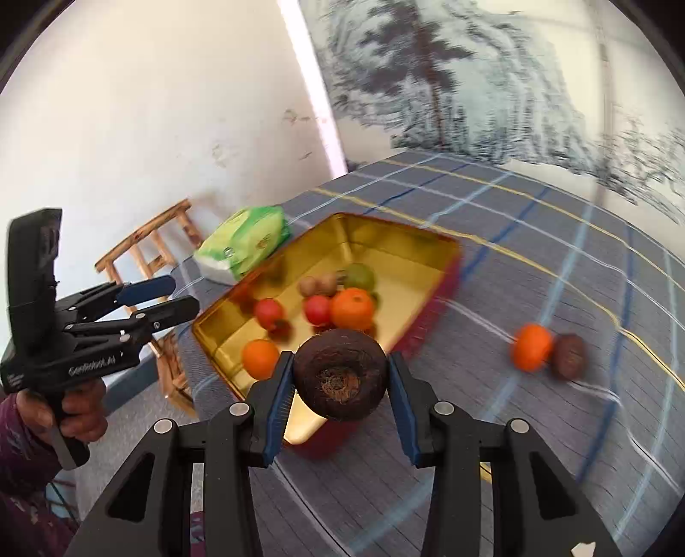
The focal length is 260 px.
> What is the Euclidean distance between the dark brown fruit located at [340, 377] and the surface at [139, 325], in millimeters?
~132 millimeters
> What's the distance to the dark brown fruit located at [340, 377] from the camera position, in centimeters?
~10.3 centimeters
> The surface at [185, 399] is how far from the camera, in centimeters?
~62.5 centimeters
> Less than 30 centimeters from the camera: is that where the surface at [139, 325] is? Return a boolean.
True
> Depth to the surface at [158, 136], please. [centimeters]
~65.2 centimeters
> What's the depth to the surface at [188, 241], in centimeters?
~90.3 centimeters
